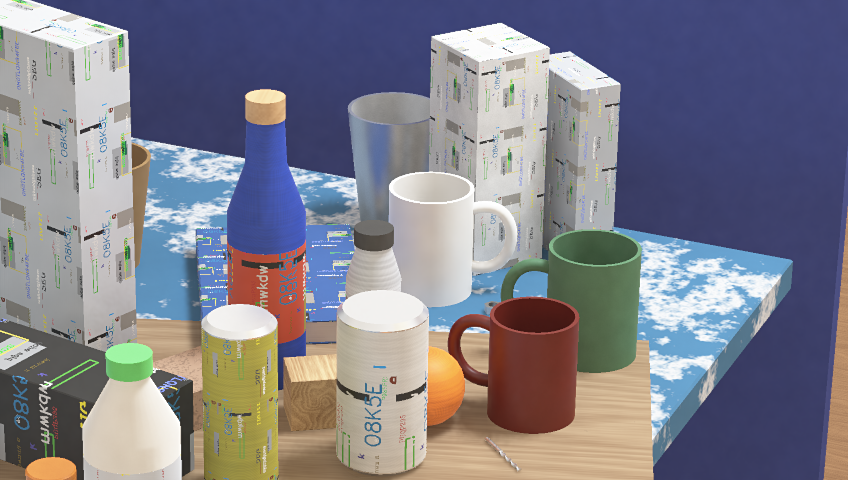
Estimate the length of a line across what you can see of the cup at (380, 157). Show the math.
Physical size ≈ 6.5 cm
Endpoints: (353, 157), (428, 157)
Size in the image = 428 - 353 = 75 px
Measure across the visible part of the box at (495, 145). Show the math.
Physical size ≈ 10.1 cm
Endpoints: (429, 144), (545, 147)
Size in the image = √((545 - 429)² + (147 - 144)²) = 116 px
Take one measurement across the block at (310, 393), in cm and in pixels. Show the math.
Physical size ≈ 5.6 cm
Endpoints: (310, 356), (310, 429)
Size in the image = 429 - 356 = 73 px
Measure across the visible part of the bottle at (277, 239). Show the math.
Physical size ≈ 5.9 cm
Endpoints: (227, 239), (305, 239)
Size in the image = 305 - 227 = 78 px
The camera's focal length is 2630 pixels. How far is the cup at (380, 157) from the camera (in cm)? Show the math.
Distance = focal length × physical size / size in the image = 2630 × 6.5 / 75 = 227.9 cm
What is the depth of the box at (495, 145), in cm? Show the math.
Distance = focal length × physical size / size in the image = 2630 × 10.1 / 116 = 229.0 cm
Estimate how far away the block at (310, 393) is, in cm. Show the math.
Distance = focal length × physical size / size in the image = 2630 × 5.6 / 73 = 201.8 cm
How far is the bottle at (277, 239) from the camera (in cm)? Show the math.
Distance = focal length × physical size / size in the image = 2630 × 5.9 / 78 = 198.9 cm
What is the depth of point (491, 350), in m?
1.967
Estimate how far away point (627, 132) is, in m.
2.431
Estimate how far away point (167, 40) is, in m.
2.603
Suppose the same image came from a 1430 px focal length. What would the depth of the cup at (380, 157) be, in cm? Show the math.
Distance = focal length × physical size / size in the image = 1430 × 6.5 / 75 = 123.9 cm
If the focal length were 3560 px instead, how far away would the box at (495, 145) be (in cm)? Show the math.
Distance = focal length × physical size / size in the image = 3560 × 10.1 / 116 = 310.0 cm
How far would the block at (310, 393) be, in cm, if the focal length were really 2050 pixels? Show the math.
Distance = focal length × physical size / size in the image = 2050 × 5.6 / 73 = 157.3 cm
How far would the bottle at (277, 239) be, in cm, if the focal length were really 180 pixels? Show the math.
Distance = focal length × physical size / size in the image = 180 × 5.9 / 78 = 13.6 cm
